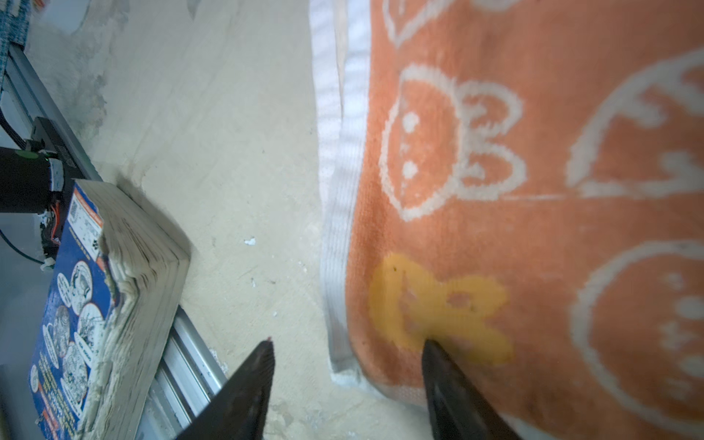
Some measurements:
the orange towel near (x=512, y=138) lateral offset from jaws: Right: 5.8 cm
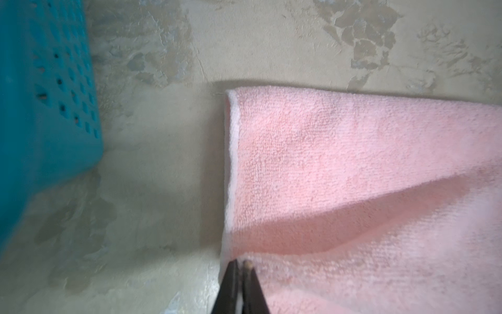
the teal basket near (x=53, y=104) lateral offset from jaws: Left: 7.3 cm
